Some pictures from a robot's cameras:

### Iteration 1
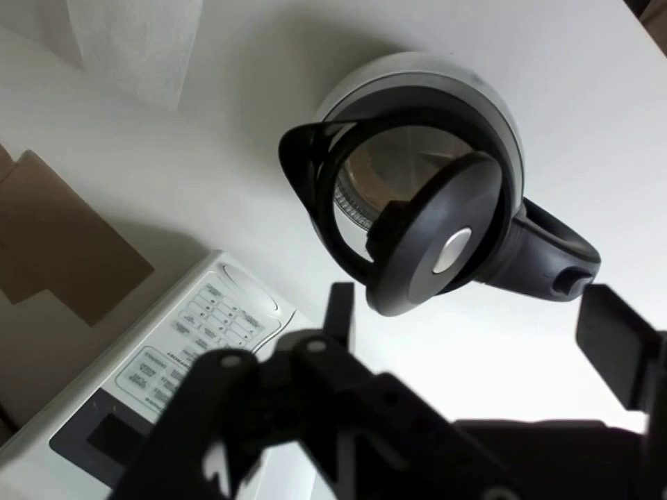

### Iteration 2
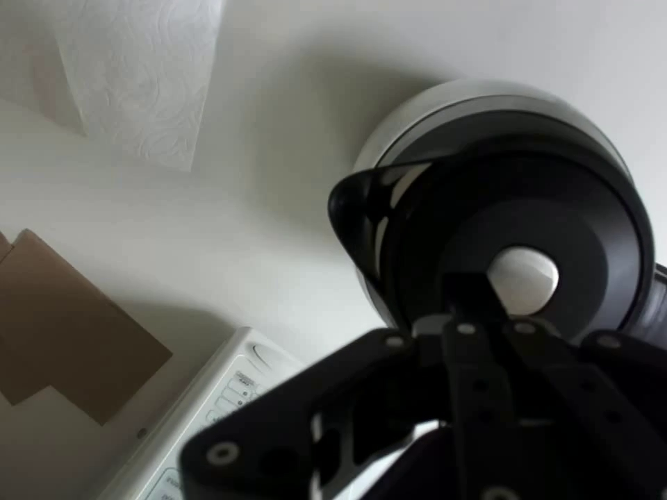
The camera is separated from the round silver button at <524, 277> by 0.18m.
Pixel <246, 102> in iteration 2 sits 0.41m from the camera.
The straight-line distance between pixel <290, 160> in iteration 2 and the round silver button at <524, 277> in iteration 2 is 0.27m.
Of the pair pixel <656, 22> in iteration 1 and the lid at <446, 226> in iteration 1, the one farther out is pixel <656, 22> in iteration 1.
